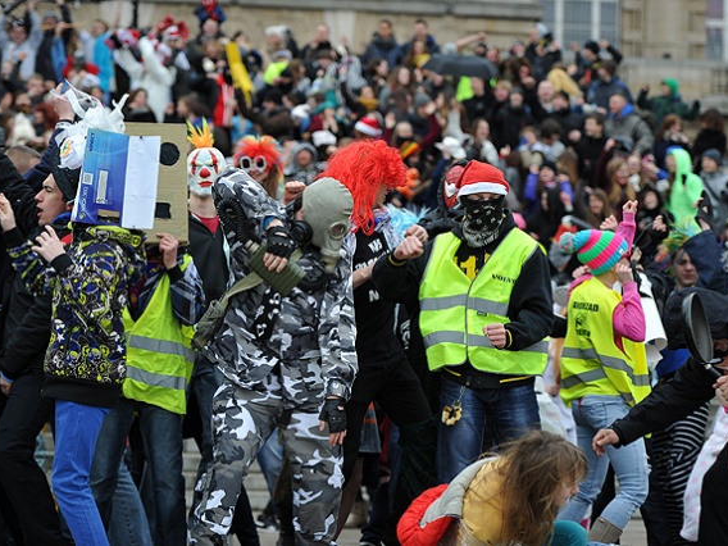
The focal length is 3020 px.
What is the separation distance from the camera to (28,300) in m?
15.4

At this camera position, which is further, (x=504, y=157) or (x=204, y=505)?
(x=504, y=157)

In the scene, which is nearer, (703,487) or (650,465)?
(703,487)

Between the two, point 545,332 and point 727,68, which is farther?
point 727,68

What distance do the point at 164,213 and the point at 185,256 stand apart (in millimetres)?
360

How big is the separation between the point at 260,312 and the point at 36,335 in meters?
1.23

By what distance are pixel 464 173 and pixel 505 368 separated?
107 centimetres

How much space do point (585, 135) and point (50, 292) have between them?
71.7 feet

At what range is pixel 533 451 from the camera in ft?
40.7

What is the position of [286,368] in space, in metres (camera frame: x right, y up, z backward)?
(-0.37, -0.46, -14.38)

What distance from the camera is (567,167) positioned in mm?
31850

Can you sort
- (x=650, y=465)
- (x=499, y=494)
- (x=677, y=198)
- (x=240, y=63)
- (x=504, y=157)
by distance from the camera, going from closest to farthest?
1. (x=499, y=494)
2. (x=650, y=465)
3. (x=677, y=198)
4. (x=504, y=157)
5. (x=240, y=63)

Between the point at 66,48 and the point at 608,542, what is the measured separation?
23.5m

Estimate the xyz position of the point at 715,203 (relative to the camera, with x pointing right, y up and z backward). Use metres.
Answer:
(3.43, 0.68, -29.42)

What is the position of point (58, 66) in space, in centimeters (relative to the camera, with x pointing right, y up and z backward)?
(-395, 267, -3893)

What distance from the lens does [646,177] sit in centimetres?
3204

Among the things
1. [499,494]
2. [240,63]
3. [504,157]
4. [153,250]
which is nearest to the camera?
[499,494]

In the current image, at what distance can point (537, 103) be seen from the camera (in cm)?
3913

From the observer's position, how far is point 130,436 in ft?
58.4

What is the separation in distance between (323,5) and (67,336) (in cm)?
4319

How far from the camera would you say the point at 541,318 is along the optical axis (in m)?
15.9

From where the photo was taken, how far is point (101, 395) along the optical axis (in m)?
14.5

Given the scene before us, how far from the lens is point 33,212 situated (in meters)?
16.1
